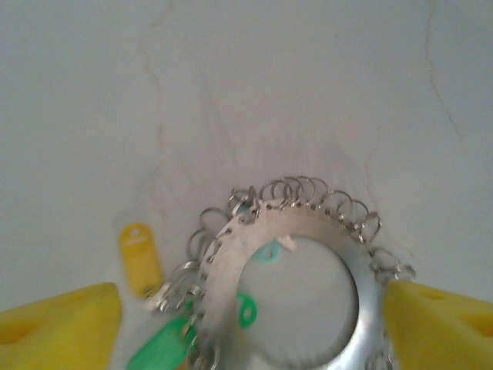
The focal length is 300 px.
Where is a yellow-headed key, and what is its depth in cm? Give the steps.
Pixel: (140, 257)
Edges: (131, 224), (150, 294)
Size in pixels = √((150 − 131)² + (294 − 224)²) = 73 px
True size ≈ 4.8 cm
Distance = focal length × true size ÷ size in pixels = 300 × 4.8 ÷ 73 = 19.7 cm
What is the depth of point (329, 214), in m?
0.23
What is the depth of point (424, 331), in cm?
7.1
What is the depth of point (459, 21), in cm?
31.2
